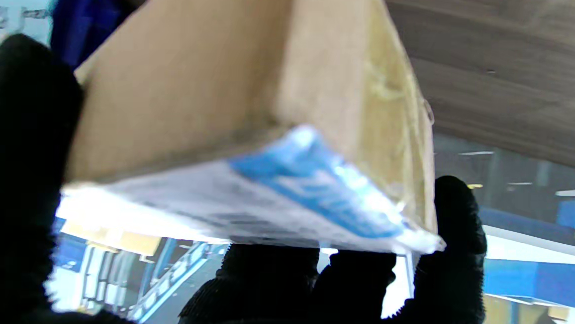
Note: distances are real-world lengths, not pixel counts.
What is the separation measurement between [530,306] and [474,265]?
61.5 cm

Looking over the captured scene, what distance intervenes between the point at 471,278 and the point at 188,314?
10.1 cm

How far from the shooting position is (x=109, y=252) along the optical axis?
1.687 feet

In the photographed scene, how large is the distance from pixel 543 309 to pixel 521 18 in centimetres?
57.3

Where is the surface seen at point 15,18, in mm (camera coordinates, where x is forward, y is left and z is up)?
(277, 290, 153)

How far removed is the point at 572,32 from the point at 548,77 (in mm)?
72

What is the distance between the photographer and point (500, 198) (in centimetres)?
51.2

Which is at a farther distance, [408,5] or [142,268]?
[142,268]

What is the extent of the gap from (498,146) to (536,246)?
0.204 meters

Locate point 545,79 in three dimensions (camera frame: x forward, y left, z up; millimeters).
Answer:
(272, -252, 81)

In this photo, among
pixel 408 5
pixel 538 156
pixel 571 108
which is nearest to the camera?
pixel 408 5

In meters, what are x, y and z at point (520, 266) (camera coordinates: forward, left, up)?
(0.515, -0.440, -0.198)

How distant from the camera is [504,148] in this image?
0.503m

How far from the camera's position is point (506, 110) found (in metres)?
0.360

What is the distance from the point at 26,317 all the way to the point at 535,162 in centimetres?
68.4

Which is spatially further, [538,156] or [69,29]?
[538,156]

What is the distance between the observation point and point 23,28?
0.905ft

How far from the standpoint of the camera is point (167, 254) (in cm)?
50.3

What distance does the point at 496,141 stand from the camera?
48.1 cm

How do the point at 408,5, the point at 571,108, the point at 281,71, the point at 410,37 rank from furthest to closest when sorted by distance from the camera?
the point at 571,108, the point at 410,37, the point at 408,5, the point at 281,71

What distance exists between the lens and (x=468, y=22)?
23.0 centimetres

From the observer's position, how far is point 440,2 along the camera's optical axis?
0.218 m

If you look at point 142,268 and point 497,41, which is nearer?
point 497,41
